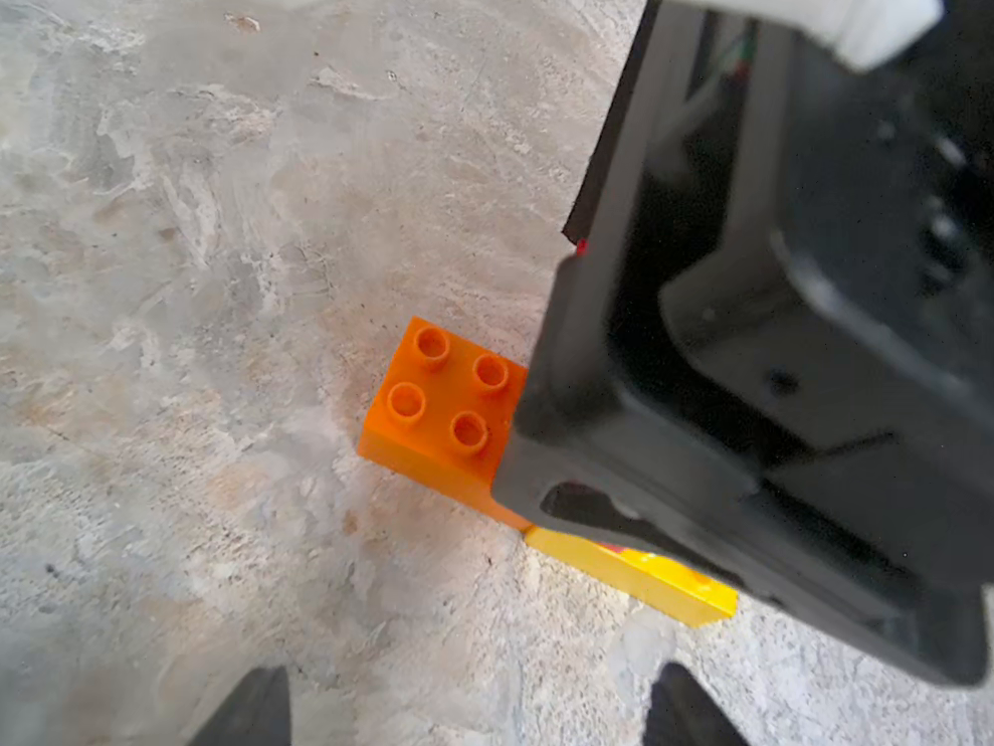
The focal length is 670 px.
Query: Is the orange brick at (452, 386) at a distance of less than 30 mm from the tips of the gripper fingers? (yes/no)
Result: no
